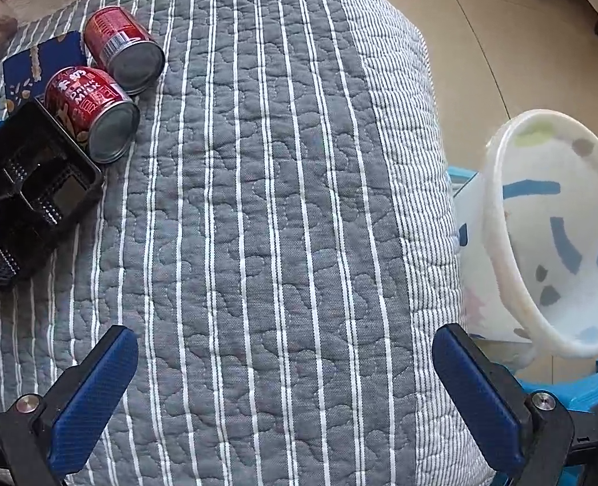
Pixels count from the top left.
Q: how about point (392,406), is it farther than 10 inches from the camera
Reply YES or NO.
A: NO
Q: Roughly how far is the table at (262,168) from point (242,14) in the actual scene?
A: Estimated: 7 inches.
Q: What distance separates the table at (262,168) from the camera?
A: Around 9 inches.
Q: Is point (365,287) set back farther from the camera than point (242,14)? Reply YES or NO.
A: NO
